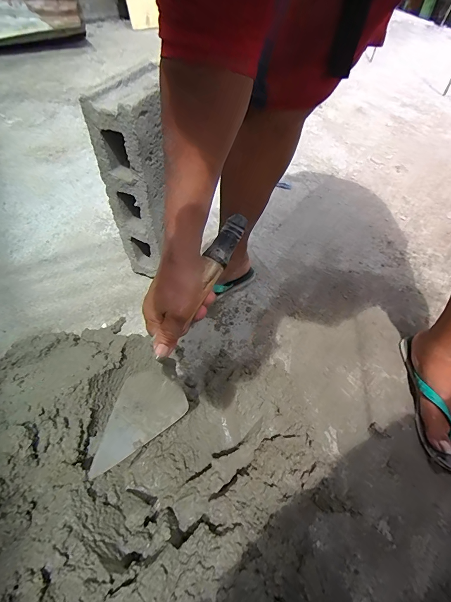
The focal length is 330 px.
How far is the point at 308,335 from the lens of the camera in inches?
28.07

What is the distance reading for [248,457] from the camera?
524 millimetres

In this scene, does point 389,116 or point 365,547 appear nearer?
point 365,547

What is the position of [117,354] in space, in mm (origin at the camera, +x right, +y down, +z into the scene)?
(-192, 95, 579)

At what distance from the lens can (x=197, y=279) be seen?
384 mm

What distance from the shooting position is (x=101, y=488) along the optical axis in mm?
452

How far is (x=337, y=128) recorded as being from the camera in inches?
51.76

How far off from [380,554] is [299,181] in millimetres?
970

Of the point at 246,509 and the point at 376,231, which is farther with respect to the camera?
the point at 376,231

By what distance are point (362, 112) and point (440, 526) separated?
155.9 cm

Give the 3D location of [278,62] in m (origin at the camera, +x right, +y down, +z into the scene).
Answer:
(0.067, -0.303, 0.415)

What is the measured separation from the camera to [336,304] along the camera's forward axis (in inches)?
30.14

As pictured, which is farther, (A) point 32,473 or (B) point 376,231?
(B) point 376,231

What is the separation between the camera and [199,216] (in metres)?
0.364

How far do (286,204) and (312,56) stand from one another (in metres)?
0.602

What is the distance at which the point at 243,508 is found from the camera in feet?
1.464

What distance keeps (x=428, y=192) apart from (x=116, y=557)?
1247 millimetres

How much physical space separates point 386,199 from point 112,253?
861 millimetres

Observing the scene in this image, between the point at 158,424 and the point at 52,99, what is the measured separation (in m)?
1.594

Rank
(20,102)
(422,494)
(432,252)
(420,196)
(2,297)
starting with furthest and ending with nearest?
1. (20,102)
2. (420,196)
3. (432,252)
4. (2,297)
5. (422,494)

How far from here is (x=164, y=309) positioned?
14.70 inches

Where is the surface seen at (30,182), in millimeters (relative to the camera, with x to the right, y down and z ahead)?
(-630, -380, 1052)

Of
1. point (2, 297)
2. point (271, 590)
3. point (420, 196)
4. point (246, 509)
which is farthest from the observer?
point (420, 196)
